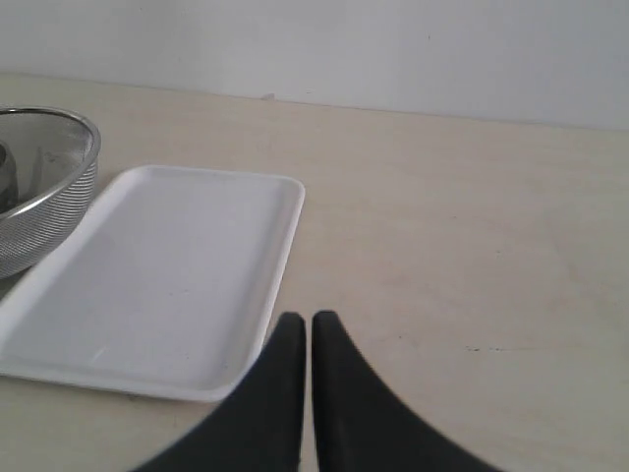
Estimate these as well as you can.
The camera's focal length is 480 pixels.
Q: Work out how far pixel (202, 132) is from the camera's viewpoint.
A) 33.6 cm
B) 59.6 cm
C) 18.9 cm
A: B
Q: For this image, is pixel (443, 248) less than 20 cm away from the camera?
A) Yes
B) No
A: B
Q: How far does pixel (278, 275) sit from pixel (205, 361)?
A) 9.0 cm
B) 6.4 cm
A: A
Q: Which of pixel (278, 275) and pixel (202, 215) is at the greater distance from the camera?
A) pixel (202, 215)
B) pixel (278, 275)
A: A
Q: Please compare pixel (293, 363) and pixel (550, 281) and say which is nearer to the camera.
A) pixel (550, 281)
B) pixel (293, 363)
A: B
